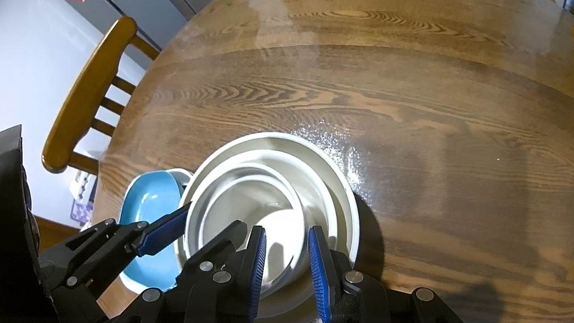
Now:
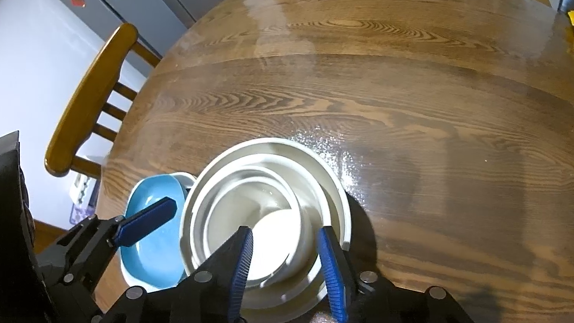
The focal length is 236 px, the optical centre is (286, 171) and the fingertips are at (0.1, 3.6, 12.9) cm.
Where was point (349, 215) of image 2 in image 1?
[357, 215]
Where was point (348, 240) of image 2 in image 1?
[356, 243]
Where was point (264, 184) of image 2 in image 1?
[263, 183]
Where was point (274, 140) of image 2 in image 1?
[275, 135]
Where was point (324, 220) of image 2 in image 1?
[330, 221]
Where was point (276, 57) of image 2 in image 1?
[278, 48]
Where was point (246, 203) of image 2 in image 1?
[246, 202]
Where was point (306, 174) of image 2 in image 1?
[309, 172]
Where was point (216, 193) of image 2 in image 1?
[213, 192]
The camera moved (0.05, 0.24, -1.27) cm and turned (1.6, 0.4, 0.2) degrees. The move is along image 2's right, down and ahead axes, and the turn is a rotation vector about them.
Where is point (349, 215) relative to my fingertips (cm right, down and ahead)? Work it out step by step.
In image 1: (357, 215)
Lens distortion: small
With the camera's turn undone = (357, 215) rotated by (-1.6, -0.4, -0.2) degrees = (356, 222)
Disparity in x = 356 - 349 = 7 px, too small to triangulate
Estimated depth ≈ 14.0 cm
Right of the camera ≈ 3.9 cm
Down from the camera ≈ 2.7 cm
Offset = (right, down, depth) - fingertips = (3.9, 2.7, 14.0) - (0.1, 3.6, 12.9) = (3.8, -0.9, 1.1) cm
Would closing now pinch that exact spot? maybe
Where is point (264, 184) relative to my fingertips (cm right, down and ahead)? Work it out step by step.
In image 1: (263, 183)
Lens distortion: small
With the camera's turn undone = (263, 183) rotated by (-1.6, -0.4, -0.2) degrees = (261, 190)
Disparity in y = 190 - 184 = 6 px, too small to triangulate
Estimated depth ≈ 16.8 cm
Right of the camera = (x - centre x) · depth / focal length = (264 - 286) · 16.8 / 236 = -1.6 cm
Down from the camera = (y - centre y) · depth / focal length = (184 - 171) · 16.8 / 236 = 0.9 cm
Offset = (right, down, depth) - fingertips = (-1.6, 0.9, 16.8) - (0.1, 3.6, 12.9) = (-1.7, -2.7, 3.9) cm
Would closing now pinch that exact spot? no
